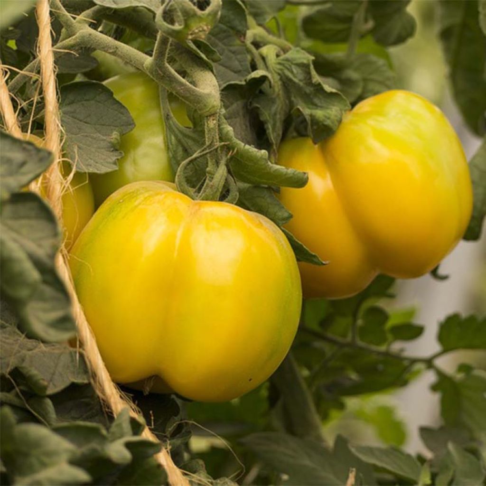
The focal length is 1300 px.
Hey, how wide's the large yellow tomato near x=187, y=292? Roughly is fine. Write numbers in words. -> eight centimetres
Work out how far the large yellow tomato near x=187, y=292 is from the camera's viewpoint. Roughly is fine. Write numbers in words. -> forty-six centimetres
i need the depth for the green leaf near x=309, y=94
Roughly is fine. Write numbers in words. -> fifty-three centimetres
